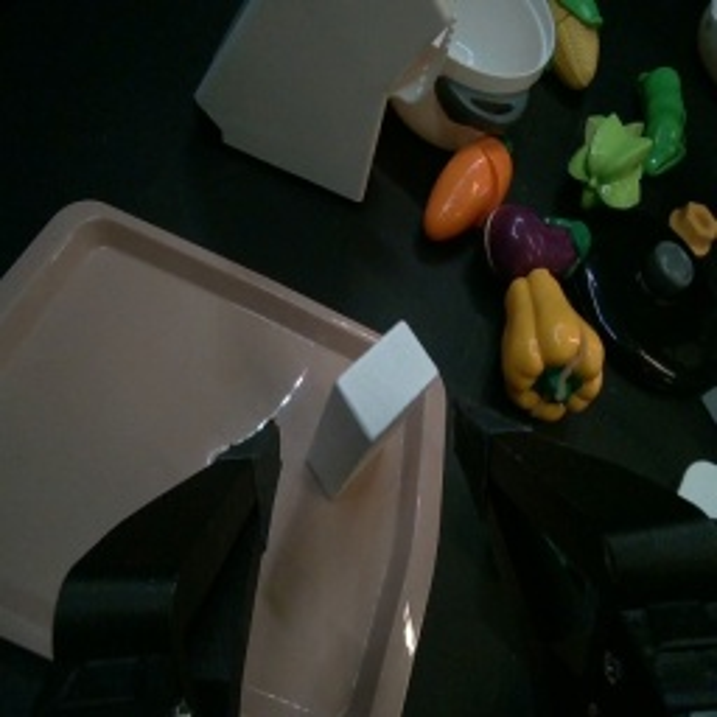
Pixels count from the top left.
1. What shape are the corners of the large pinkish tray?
Rounded
2. Depth reading at the surface at column 21, row 471, in m?
About 0.197 m
3. depth check: the surface at column 477, row 550 vs the surface at column 424, row 197, which is farther
The surface at column 424, row 197
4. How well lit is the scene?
The scene is dimly lit, with a dark background and a few bright reflections.
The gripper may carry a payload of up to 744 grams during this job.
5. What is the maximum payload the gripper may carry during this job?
744 grams
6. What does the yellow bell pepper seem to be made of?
Shiny plastic
7. I want to know how far the pink plate located at column 141, row 365 is from the camera. Give it in m.
About 0.224 m
